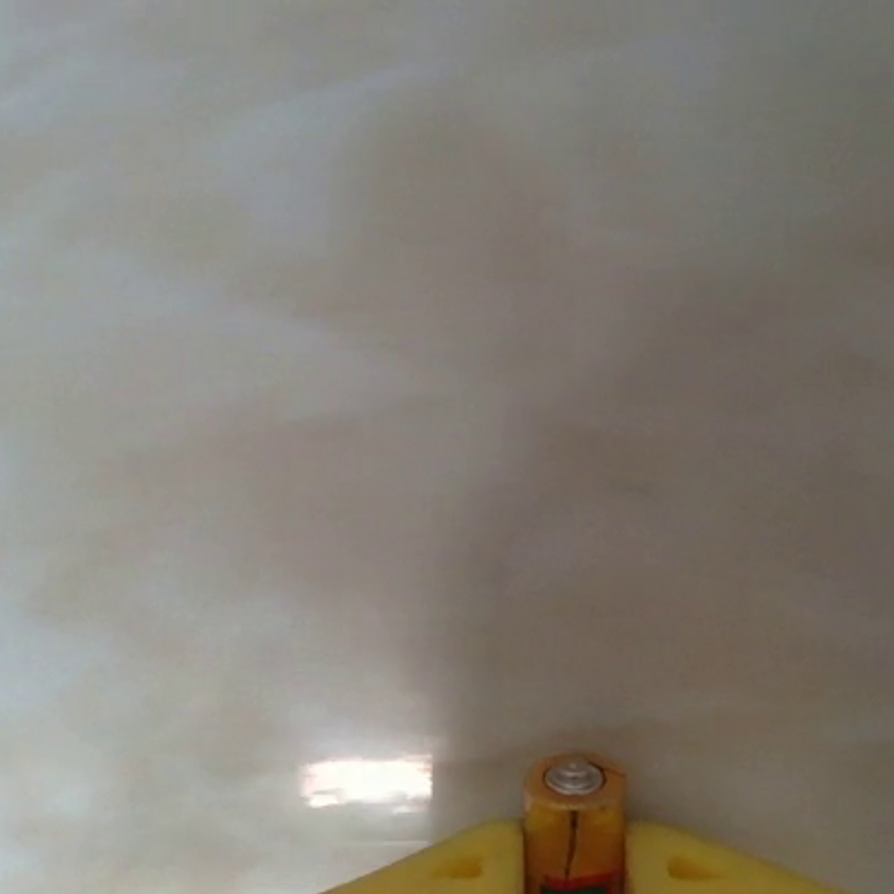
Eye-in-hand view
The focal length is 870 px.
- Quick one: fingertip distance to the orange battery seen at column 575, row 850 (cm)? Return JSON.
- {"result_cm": 1.2}
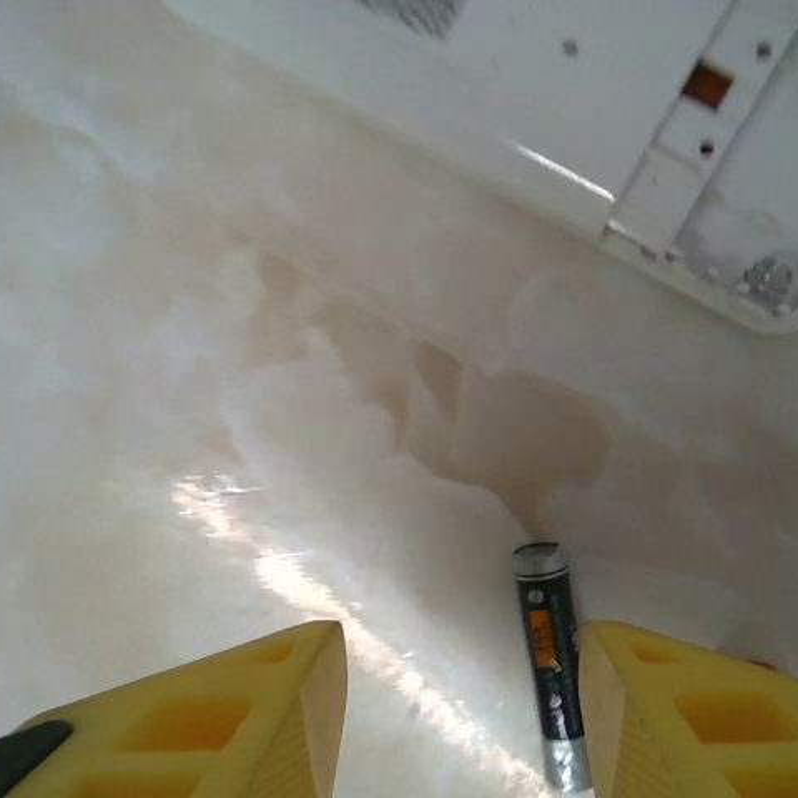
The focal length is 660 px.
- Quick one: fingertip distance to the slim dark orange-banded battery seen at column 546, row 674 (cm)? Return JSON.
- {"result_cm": 2.7}
